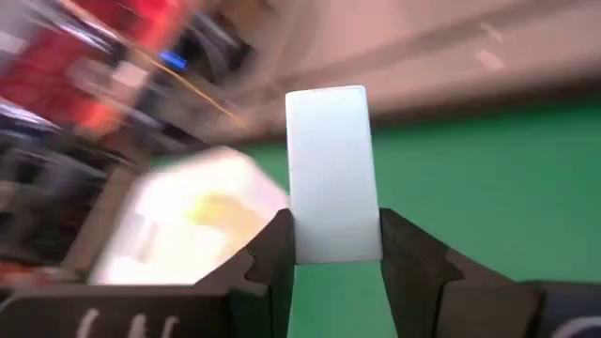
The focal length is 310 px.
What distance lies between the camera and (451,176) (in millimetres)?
190

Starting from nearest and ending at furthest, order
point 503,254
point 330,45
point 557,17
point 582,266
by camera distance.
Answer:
point 582,266 → point 503,254 → point 557,17 → point 330,45

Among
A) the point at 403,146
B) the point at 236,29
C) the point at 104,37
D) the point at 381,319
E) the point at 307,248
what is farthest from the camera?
the point at 236,29

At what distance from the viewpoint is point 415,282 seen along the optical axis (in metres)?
0.071

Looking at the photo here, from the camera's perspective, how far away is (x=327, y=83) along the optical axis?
1.686 meters

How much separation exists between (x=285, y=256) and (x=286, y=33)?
98.36 inches

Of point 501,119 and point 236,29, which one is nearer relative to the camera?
point 501,119

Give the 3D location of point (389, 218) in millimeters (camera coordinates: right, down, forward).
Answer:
(27, 15, 96)

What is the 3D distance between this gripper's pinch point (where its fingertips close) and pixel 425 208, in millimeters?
107

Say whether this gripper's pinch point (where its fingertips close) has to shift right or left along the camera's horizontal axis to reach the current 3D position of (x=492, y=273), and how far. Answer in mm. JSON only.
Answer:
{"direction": "right", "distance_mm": 29}

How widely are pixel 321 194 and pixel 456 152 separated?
0.137m

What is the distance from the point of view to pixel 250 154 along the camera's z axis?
371mm

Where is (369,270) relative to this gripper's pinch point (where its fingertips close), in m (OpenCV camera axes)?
(0.034, 0.047, 0.089)

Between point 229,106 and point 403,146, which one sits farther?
point 229,106

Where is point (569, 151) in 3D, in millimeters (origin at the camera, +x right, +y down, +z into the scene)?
(137, -10, 154)

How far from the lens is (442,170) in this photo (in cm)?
19.6

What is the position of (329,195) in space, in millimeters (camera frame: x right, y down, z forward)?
(9, 8, 97)

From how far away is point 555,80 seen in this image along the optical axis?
17.6 centimetres

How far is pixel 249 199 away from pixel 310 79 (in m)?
1.671

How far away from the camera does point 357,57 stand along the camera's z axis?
1624 millimetres

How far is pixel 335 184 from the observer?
0.097 meters

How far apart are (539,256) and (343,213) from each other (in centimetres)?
11.5

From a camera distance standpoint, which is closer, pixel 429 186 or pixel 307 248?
pixel 307 248

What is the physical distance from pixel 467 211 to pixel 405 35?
1.567m

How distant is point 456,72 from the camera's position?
1.213 m

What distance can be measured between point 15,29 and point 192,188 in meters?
3.168

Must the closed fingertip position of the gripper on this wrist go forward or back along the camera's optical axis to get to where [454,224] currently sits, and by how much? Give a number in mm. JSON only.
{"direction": "forward", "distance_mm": 67}
